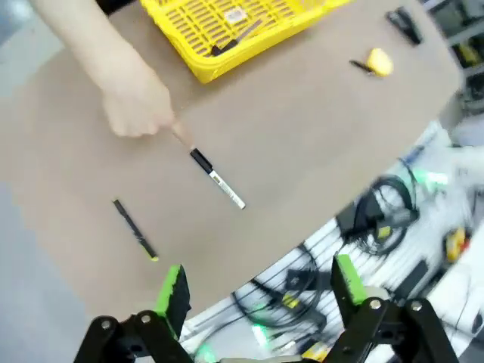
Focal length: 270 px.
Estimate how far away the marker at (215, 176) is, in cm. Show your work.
Actual span ≈ 13.8 cm
Edges: (192, 150), (243, 207)
Span in pixels = √((243 − 192)² + (207 − 150)²) = 76 px
Depth = focal length × actual span / span in pixels = 270 × 13.8 / 76 = 49.0 cm
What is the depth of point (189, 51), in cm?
28.5
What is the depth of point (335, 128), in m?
0.527
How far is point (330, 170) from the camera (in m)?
0.528
